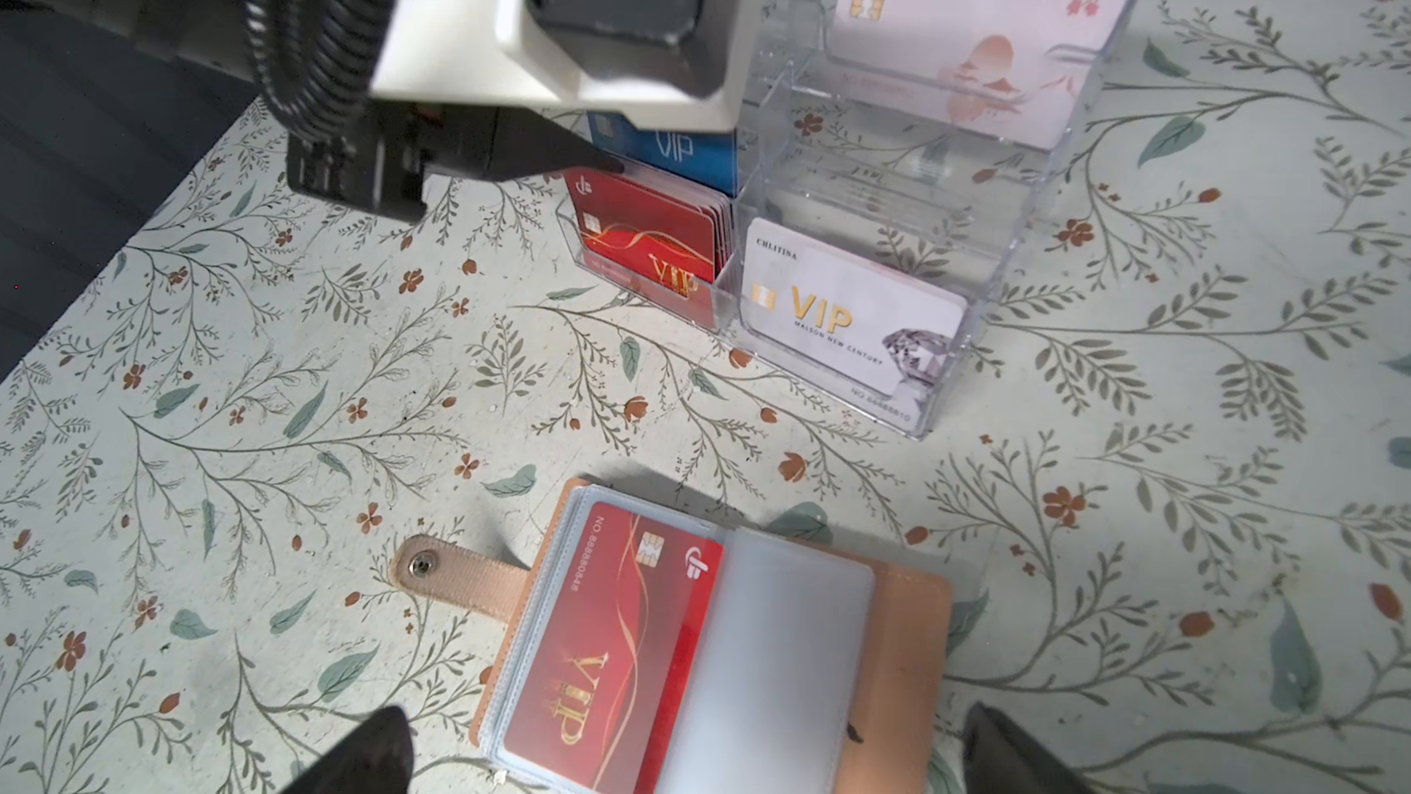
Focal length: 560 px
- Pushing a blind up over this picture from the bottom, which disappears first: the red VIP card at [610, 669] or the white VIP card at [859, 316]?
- the red VIP card
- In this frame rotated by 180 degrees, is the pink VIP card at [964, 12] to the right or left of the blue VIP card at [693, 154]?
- left
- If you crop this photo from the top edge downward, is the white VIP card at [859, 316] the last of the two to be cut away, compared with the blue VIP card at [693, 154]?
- yes
